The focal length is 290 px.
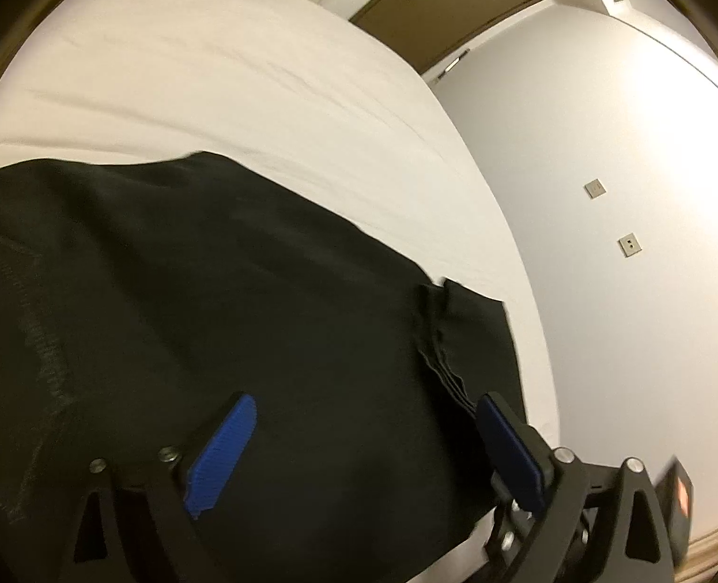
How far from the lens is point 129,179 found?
0.376 ft

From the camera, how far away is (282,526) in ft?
0.330

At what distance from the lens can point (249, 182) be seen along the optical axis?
167 mm

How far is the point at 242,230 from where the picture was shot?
15.2 centimetres

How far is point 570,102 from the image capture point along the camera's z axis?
1.208m

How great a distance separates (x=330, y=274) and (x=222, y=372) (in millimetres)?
93

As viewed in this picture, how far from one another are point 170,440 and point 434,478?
0.552 ft

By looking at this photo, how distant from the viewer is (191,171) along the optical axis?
0.141 metres

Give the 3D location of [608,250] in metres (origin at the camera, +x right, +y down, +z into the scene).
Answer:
(1.184, -0.220, 1.011)

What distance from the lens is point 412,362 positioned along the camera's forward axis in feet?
0.678

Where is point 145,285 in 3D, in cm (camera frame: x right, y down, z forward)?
(-9.5, -0.4, 10.6)

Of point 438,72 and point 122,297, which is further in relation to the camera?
point 438,72

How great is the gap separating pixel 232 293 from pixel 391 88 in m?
0.695

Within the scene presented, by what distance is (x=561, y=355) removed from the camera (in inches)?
44.30

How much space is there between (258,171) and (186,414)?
0.179m

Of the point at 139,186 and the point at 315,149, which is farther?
the point at 315,149

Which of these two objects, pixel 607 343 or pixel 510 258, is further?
pixel 607 343
